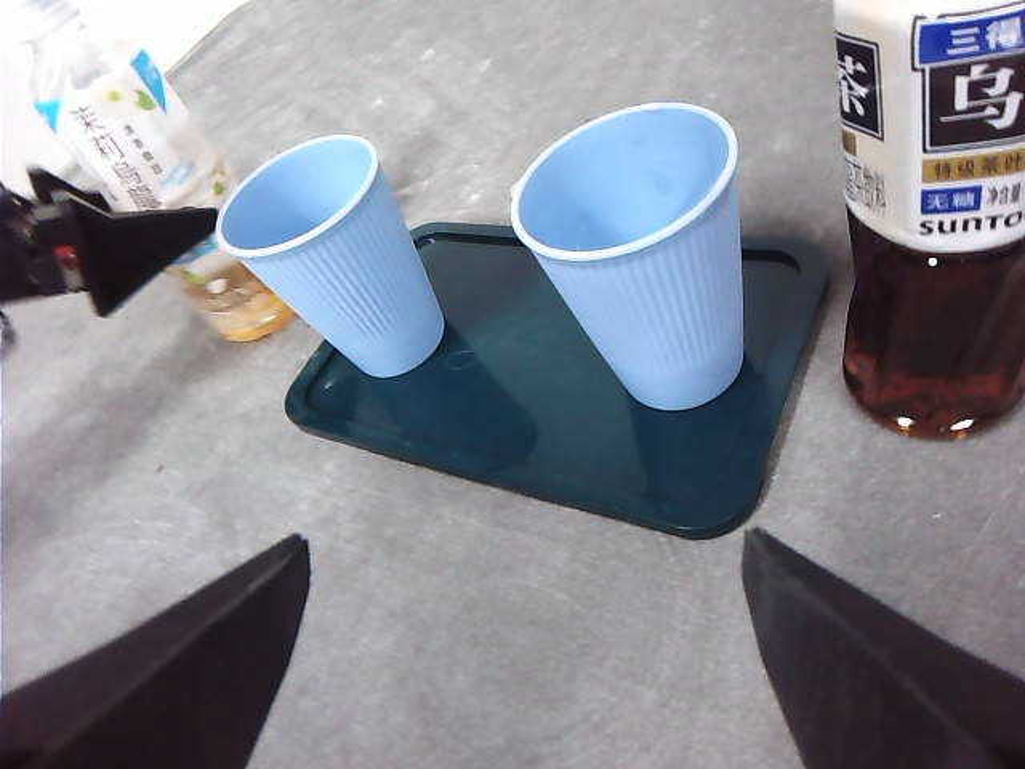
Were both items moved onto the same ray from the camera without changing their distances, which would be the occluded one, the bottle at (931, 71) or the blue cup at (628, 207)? the blue cup
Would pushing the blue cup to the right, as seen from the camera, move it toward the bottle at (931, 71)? yes
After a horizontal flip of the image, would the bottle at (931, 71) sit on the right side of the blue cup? no
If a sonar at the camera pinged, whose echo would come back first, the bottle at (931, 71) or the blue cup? the bottle
